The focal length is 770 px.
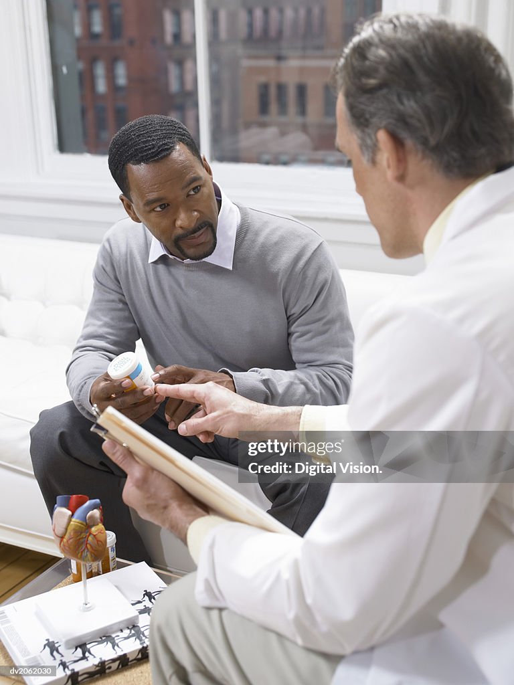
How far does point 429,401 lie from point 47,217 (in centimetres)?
250

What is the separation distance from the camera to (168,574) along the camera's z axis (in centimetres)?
152

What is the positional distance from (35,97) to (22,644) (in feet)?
7.51

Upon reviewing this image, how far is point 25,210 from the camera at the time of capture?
10.0 ft

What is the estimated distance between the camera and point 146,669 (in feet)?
4.31

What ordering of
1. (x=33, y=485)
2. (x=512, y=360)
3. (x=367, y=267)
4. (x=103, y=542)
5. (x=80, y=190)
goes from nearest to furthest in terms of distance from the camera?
(x=512, y=360)
(x=103, y=542)
(x=33, y=485)
(x=367, y=267)
(x=80, y=190)

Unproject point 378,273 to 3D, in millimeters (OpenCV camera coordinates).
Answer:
(352, -201, 2242)

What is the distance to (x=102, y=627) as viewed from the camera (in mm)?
1330

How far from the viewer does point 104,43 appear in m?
3.04

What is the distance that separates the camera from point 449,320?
79 centimetres

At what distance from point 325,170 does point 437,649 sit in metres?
1.94

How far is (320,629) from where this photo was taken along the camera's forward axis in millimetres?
882

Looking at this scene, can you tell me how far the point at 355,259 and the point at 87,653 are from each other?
4.96ft

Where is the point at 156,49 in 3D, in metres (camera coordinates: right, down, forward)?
(-0.38, -1.12, 2.94)

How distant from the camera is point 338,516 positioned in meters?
0.83

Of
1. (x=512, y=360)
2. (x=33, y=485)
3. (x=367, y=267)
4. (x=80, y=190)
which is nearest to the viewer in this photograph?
(x=512, y=360)

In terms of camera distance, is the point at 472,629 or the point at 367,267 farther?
the point at 367,267

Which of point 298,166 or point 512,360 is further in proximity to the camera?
point 298,166

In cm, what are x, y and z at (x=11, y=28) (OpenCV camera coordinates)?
(-93, -119, 293)

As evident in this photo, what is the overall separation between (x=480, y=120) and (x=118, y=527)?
1.27m

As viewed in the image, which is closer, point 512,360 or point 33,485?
point 512,360

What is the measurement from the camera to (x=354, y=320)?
2055 mm

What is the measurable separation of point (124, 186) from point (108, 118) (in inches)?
61.4
